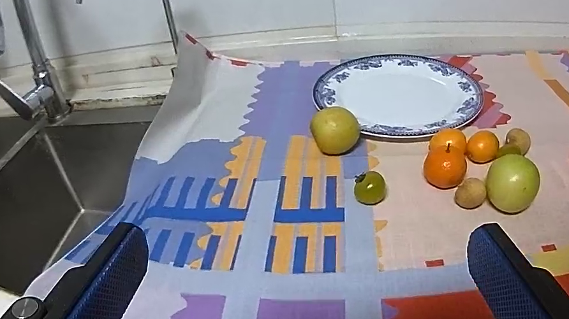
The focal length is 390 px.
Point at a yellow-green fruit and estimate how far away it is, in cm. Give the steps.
Location: (336, 130)
Opposite edges: (326, 108), (346, 153)
Apparent span = sqrt((346 - 326)^2 + (153 - 108)^2) = 49 px
Physical span ≈ 5.0 cm
Depth = focal length * physical span / apparent span = 390 * 5.0 / 49 = 39.8 cm
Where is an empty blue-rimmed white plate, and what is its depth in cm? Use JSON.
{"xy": [465, 107], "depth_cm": 44.2}
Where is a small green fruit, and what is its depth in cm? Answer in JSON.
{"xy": [368, 187], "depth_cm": 33.1}
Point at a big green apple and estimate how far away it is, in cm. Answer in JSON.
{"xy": [513, 183], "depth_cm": 28.8}
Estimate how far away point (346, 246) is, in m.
0.299
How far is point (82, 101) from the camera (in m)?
0.616
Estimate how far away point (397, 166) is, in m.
0.381
